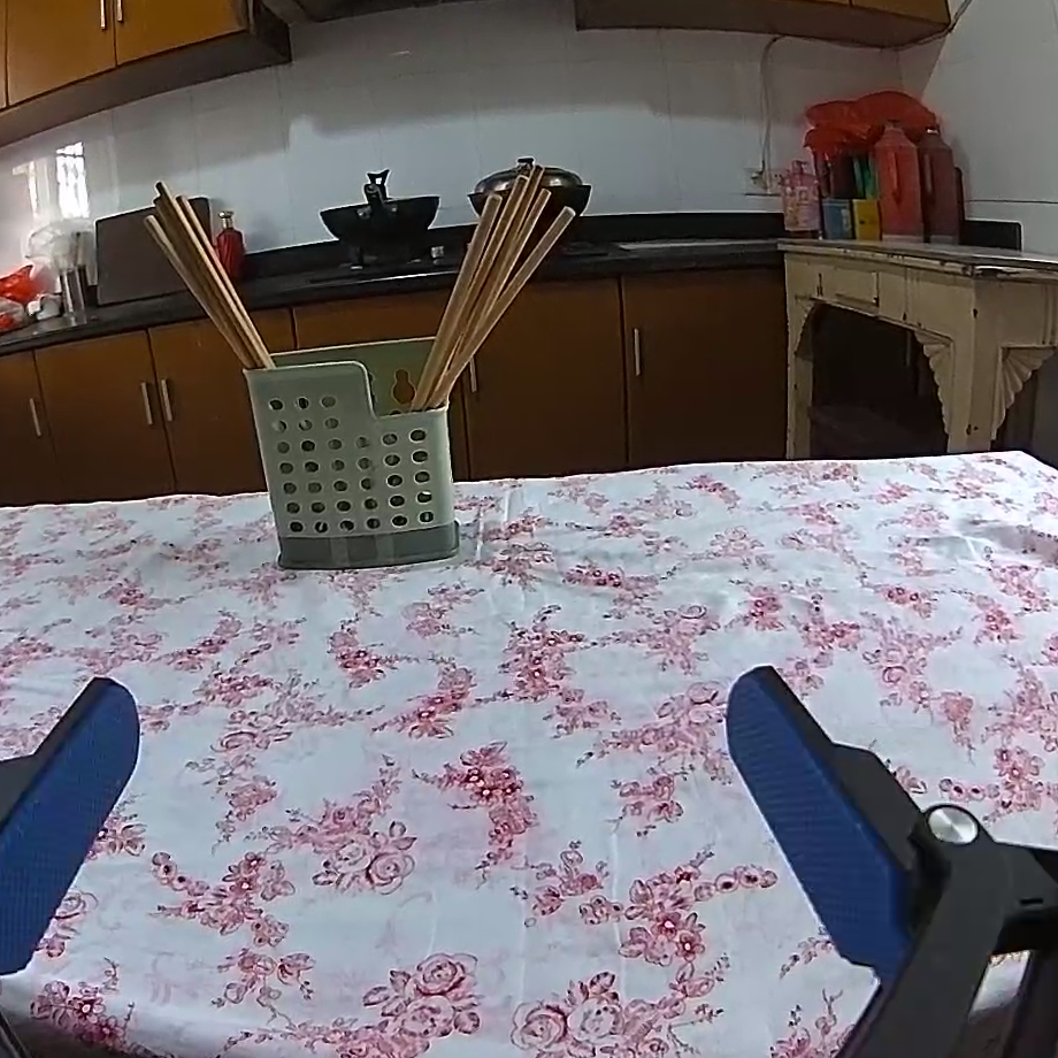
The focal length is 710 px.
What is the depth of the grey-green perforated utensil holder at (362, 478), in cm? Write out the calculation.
Actual span ≈ 12.6 cm
Edge pixels: (263, 465), (449, 446)
Span in the image = √((449 - 263)² + (465 - 446)²) = 187 px
Distance = focal length × actual span / span in the image = 710 × 12.6 / 187 = 47.8 cm
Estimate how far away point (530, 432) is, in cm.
166.1
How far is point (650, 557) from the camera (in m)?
0.459
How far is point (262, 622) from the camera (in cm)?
42.2
